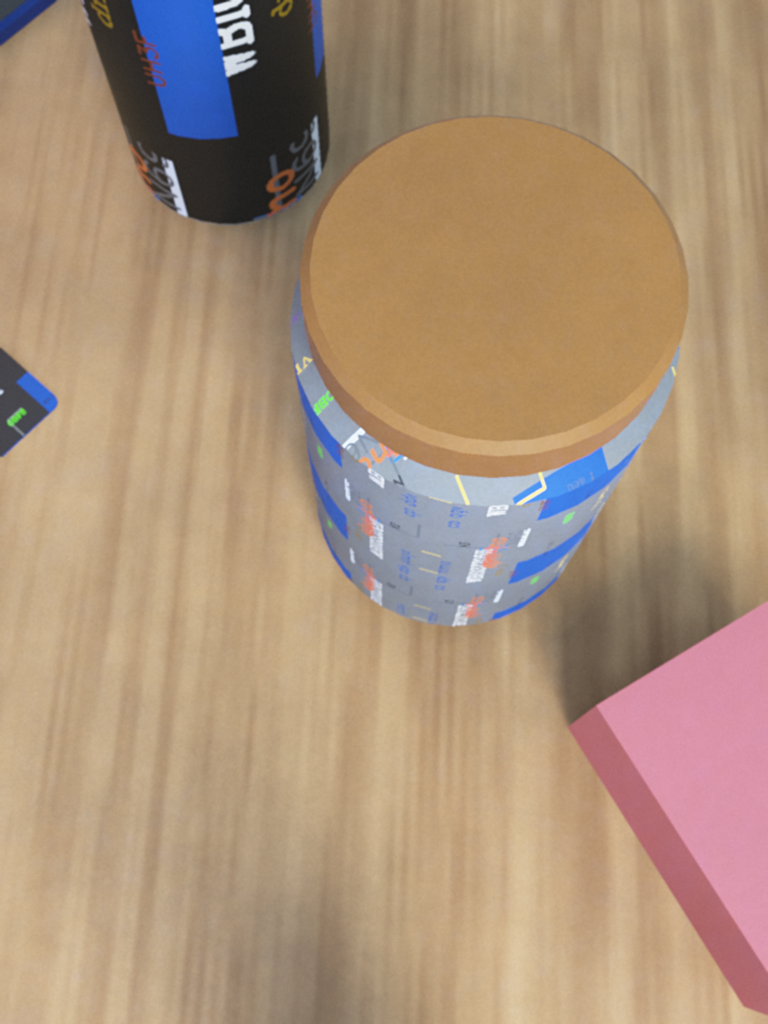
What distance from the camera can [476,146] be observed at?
0.207 meters

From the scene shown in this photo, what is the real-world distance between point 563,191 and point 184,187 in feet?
0.541

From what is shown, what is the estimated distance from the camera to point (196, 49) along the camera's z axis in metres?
0.273

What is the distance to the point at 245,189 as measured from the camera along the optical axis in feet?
1.083

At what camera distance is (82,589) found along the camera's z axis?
31.1 centimetres

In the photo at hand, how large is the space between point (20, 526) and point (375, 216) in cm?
16.9

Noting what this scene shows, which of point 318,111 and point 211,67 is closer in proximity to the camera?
point 211,67

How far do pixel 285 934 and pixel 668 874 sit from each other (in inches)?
4.03

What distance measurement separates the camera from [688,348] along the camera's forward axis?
338 millimetres

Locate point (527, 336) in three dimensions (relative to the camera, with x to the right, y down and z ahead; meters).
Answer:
(0.026, -0.032, 0.193)

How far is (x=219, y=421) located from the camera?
32.9cm

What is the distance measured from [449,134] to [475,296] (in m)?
0.036

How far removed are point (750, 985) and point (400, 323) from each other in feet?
0.610

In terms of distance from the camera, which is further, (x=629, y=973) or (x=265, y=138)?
(x=265, y=138)

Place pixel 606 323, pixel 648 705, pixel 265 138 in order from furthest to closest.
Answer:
1. pixel 265 138
2. pixel 648 705
3. pixel 606 323

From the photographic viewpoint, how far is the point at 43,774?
29.4 cm

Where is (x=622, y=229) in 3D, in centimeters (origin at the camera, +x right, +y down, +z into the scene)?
(4.5, -5.4, 20.1)

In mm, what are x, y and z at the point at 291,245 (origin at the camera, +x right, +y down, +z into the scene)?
(-31, -88, 349)

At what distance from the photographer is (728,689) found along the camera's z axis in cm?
26.2

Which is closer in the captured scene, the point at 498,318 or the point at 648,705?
the point at 498,318

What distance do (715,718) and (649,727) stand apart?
17 mm

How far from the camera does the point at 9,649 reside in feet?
1.001

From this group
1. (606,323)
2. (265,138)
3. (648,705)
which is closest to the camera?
(606,323)
